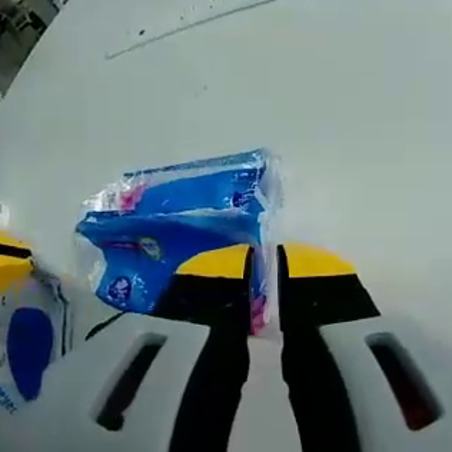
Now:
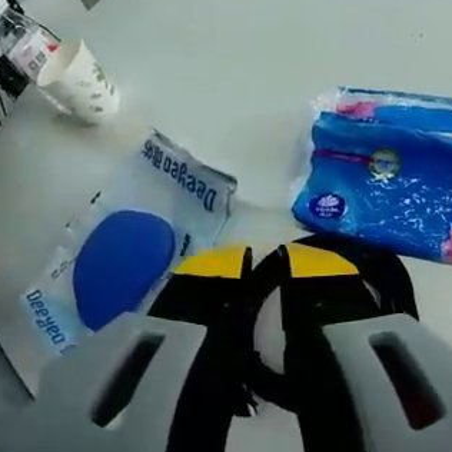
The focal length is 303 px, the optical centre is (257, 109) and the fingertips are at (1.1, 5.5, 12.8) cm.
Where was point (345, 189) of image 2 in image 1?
[129, 272]
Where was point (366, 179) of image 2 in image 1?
[142, 261]
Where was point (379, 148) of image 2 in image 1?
[138, 234]
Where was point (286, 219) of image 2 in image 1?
[103, 301]
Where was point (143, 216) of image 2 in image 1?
[31, 310]
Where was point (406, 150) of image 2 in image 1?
[160, 233]
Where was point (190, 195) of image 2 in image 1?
[45, 289]
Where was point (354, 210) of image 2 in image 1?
[138, 290]
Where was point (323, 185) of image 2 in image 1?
[116, 270]
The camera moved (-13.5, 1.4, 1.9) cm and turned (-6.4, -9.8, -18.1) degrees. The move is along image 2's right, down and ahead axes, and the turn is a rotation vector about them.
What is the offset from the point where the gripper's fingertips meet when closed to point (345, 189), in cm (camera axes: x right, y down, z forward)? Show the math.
Match in image 1: (129, 272)
Lens distortion: too large to triangulate
Depth ≈ 17.4 cm
Right of the camera ≈ 5.4 cm
Down from the camera ≈ 4.9 cm
Offset = (right, down, depth) - fingertips = (5.4, 4.9, 17.4) - (1.1, 5.5, 12.8) = (4.3, -0.6, 4.6) cm
Between the fingers? no
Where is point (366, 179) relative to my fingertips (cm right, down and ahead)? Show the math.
Match in image 1: (142, 261)
Lens distortion: too large to triangulate
Depth ≈ 17.1 cm
Right of the camera ≈ 6.6 cm
Down from the camera ≈ 4.2 cm
Offset = (right, down, depth) - fingertips = (6.6, 4.2, 17.1) - (1.1, 5.5, 12.8) = (5.5, -1.3, 4.3) cm
Between the fingers? no
